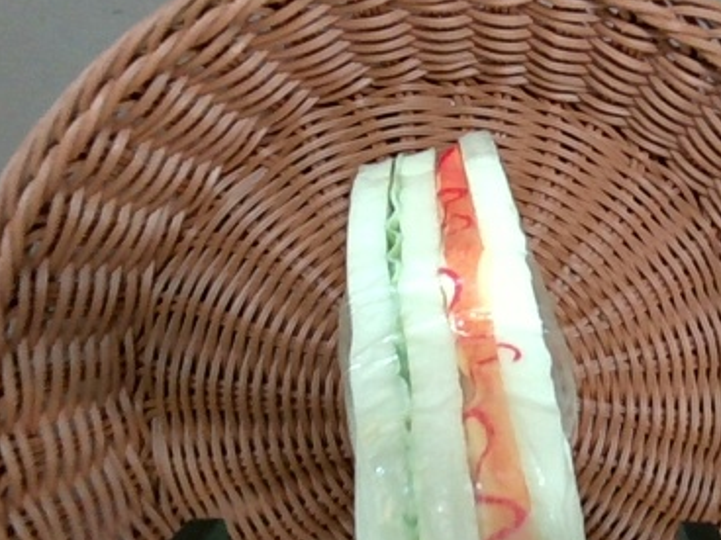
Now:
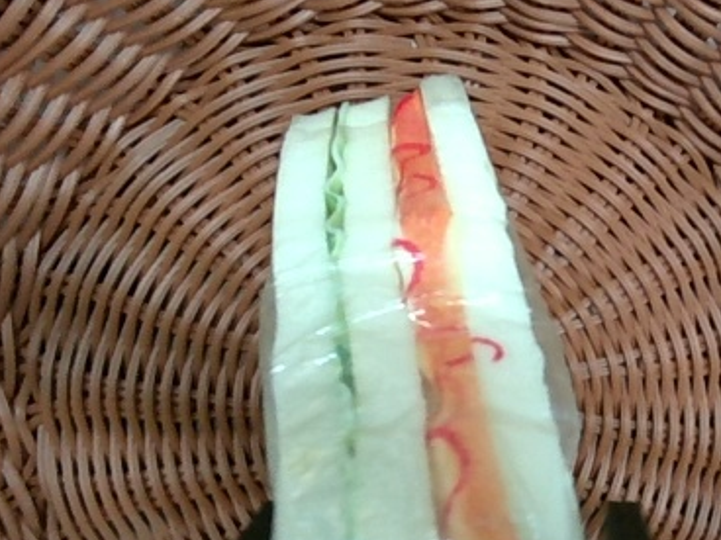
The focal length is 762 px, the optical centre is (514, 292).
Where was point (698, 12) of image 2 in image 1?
[682, 79]
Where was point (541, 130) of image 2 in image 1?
[558, 171]
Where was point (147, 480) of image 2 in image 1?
[242, 460]
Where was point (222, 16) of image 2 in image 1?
[300, 86]
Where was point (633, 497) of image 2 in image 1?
[638, 470]
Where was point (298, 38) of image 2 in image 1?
[359, 100]
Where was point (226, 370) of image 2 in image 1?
[305, 370]
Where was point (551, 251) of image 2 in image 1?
[567, 270]
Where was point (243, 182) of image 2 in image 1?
[317, 218]
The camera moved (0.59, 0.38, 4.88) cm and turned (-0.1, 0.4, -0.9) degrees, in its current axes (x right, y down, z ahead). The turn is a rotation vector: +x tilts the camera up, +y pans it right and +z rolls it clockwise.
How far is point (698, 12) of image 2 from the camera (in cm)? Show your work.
Same point in image 1: (682, 79)
Lens distortion: small
Corrected for the turn = (682, 79) rotated by (0.1, -0.4, 0.9) degrees = (680, 81)
Disparity in y = 81 - 12 = 69 px
Pixels from centre = 81 - 292 = -211 px
Depth = (focal length · move down - pixels from centre · move ahead) / disparity = (762 · 0.38 - (-211) · 4.88) / 69 = (289.56 - (-1029.68)) / 69 = 1319.24 / 69 = 19.1 cm
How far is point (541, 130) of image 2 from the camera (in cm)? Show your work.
Same point in image 1: (558, 171)
Lens distortion: small
Corrected for the turn = (558, 171) rotated by (0.1, -0.4, 0.9) degrees = (555, 170)
Disparity in y = 170 - 130 = 40 px
Pixels from centre = 170 - 292 = -122 px
Depth = (focal length · move down - pixels from centre · move ahead) / disparity = (762 · 0.38 - (-122) · 4.88) / 40 = (289.56 - (-595.36)) / 40 = 884.92 / 40 = 22.1 cm
